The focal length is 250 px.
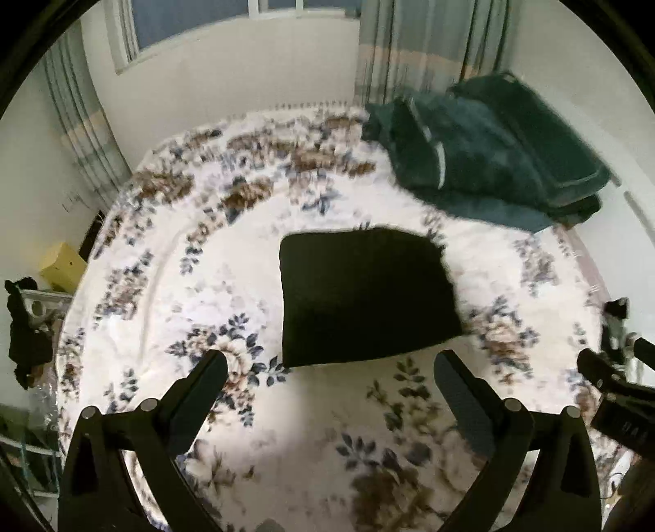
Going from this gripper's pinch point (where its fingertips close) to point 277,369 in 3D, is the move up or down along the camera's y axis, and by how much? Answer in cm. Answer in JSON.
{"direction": "down", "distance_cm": 10.8}

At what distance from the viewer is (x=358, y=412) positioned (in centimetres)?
34.0

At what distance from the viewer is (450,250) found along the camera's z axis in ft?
1.655

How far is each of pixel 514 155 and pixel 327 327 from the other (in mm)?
680

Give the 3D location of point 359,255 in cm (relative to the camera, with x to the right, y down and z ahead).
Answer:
(5.5, -4.3, 47.4)

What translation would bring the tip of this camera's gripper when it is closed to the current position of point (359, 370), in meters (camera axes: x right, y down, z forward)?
(0.046, 0.108, 0.241)

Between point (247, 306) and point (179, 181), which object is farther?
point (179, 181)

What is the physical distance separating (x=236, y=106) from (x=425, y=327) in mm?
1387

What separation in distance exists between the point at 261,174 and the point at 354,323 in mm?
452

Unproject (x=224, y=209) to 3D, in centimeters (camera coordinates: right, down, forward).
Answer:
(-24.4, -15.8, 53.8)

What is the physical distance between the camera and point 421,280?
1.479 feet

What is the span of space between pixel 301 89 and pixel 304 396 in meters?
1.373

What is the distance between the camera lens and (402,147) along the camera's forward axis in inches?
25.11

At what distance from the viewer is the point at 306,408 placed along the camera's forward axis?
343 millimetres

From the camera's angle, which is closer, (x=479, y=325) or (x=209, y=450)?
(x=209, y=450)

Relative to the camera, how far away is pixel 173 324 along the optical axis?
39.8 centimetres

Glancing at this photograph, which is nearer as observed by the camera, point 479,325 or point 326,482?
point 326,482

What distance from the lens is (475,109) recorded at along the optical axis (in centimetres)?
53.9

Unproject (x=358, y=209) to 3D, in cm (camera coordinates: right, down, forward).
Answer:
(6.3, -15.0, 54.5)

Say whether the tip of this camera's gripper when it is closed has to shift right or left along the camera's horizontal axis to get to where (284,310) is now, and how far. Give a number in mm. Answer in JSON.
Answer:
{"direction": "left", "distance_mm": 77}

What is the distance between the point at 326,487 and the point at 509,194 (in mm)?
805

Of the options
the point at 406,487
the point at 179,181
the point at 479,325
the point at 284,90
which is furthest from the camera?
the point at 284,90

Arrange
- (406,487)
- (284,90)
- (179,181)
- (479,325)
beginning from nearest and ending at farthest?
(406,487) < (479,325) < (179,181) < (284,90)

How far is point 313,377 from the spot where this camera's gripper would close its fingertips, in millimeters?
264

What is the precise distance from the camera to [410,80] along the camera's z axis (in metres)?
0.991

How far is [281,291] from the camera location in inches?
17.39

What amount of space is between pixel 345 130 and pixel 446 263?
1.837 ft
